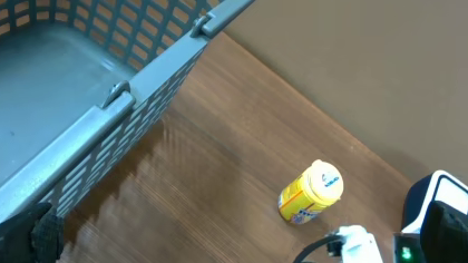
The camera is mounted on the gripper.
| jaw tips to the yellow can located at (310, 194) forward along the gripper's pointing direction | 29.8 cm |
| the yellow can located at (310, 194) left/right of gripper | right |
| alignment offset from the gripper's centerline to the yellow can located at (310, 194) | 8.9 cm to the right / 25.5 cm down |
